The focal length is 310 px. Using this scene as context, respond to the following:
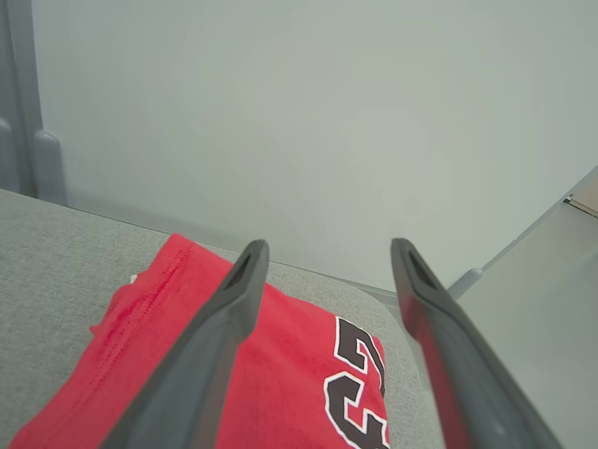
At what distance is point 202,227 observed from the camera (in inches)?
26.77

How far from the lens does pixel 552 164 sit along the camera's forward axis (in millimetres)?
591

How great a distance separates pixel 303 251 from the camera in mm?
737

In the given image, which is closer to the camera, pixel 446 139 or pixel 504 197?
pixel 446 139

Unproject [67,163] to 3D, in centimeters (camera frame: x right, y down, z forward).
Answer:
(-42.6, -11.2, 57.8)

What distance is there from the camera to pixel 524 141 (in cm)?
56.6

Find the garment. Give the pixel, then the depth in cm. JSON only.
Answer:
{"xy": [293, 362], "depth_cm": 21.8}

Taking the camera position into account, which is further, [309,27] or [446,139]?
[446,139]

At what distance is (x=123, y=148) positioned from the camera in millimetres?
559

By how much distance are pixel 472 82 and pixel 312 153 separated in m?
0.30

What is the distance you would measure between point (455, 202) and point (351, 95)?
345 mm

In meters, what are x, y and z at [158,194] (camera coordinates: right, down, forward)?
(-0.279, -0.059, 0.627)

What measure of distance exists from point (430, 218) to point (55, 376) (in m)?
0.68

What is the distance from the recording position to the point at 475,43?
45.5 cm

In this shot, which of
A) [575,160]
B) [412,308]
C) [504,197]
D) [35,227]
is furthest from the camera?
[504,197]

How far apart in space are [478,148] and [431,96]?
6.11 inches

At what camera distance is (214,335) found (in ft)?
0.24

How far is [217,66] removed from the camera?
473 millimetres
